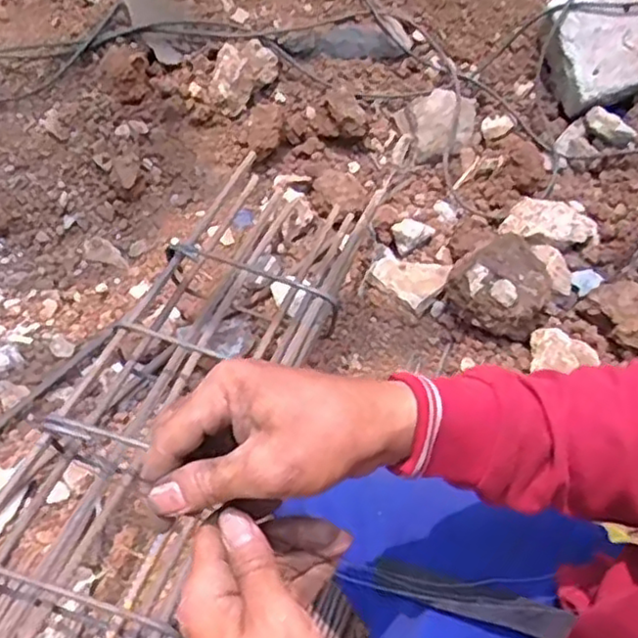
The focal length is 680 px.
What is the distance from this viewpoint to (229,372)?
1.105 ft

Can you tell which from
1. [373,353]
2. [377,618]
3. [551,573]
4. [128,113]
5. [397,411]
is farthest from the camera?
[128,113]

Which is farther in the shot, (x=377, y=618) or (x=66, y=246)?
(x=66, y=246)

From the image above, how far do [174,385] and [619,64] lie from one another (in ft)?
2.86

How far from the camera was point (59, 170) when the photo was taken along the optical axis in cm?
113.2

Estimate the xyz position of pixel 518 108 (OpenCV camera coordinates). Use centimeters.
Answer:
(35.3, -37.4, 120.5)

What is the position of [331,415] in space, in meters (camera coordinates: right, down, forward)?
(0.006, 0.047, 0.328)

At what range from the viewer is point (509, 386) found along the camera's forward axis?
0.38 m

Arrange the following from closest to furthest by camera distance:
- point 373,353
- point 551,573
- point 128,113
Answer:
point 551,573 → point 373,353 → point 128,113

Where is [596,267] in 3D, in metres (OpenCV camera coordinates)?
(0.436, -0.081, 1.067)

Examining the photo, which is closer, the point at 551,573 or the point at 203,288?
the point at 551,573

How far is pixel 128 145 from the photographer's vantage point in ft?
3.78

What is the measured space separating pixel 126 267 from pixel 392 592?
0.75 metres

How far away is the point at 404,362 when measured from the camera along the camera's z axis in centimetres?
104.4

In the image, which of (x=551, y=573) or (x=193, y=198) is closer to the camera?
(x=551, y=573)

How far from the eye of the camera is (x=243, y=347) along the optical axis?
1.01 meters

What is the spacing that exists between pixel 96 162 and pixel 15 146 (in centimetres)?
14.1

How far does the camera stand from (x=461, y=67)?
1.22m

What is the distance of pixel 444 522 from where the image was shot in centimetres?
56.4

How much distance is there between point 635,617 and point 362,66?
1.11 metres

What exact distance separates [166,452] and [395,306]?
2.536ft

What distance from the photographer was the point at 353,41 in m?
1.23

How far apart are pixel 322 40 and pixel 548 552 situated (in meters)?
1.00
